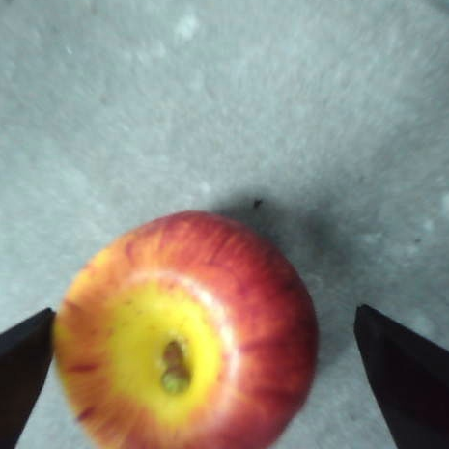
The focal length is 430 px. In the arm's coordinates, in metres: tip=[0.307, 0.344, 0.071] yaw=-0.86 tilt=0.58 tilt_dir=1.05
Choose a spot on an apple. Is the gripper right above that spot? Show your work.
Apple: at (187, 345)
Spot straight below the gripper: (210, 320)
Gap right in the image ≈ -0.001 m
Gap up in the image ≈ -0.004 m
Image right, in the arm's axes = (cos(yaw), sin(yaw)) = (cos(-0.86), sin(-0.86)) = (0.652, -0.758)
Image up, in the arm's axes = (-sin(yaw), cos(yaw)) = (0.758, 0.652)
Move = gap right × image right + gap up × image up = -0.001 × (0.652, -0.758) + (-0.004) × (0.758, 0.652) = (-0.004, -0.002) m
Target = tip + move = (0.307, 0.344) + (-0.004, -0.002) = (0.303, 0.342) m
Distance to move = √((-0.004)² + (-0.002)²) = 0.004 m
Lined up (within 0.02 m)? 0.004 < 0.02, so yes
